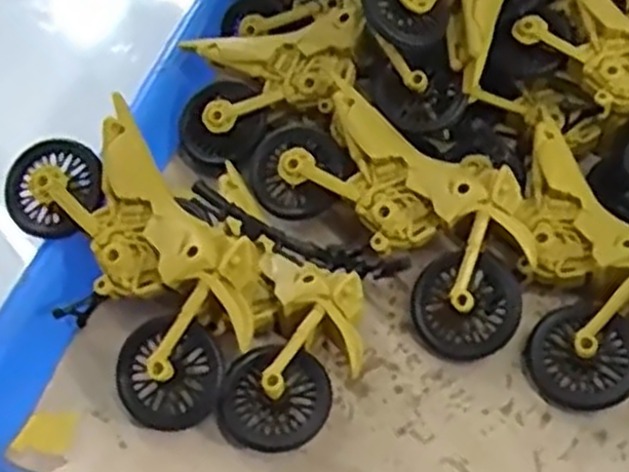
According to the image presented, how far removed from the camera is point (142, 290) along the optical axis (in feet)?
0.937

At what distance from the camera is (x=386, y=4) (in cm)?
32.6

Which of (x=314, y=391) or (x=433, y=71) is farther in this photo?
(x=433, y=71)

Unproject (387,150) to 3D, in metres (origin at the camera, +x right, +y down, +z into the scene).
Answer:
(0.028, -0.033, 0.311)

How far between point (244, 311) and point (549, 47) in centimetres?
17.8

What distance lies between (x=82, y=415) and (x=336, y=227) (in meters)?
0.123

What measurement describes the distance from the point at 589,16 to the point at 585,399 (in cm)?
16.0

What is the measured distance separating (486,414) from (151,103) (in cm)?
19.1

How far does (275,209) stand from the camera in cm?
32.2

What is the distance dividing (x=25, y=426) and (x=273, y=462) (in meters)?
0.087

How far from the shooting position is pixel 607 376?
0.287m

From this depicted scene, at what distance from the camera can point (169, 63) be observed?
0.363m

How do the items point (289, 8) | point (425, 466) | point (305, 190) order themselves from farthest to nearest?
1. point (289, 8)
2. point (305, 190)
3. point (425, 466)

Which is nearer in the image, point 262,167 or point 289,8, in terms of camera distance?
point 262,167

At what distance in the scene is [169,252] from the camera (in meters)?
0.278

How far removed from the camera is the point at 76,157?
306 millimetres

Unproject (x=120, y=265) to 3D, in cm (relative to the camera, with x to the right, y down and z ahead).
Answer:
(-6.7, 1.0, 28.3)

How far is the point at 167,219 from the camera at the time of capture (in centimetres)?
28.9

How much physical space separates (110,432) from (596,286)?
0.182m

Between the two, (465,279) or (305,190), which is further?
(305,190)

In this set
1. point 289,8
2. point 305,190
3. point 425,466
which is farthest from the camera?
point 289,8

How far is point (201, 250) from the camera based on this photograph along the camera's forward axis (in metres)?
0.277

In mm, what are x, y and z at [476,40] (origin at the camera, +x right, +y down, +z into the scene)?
(64, -77, 323)
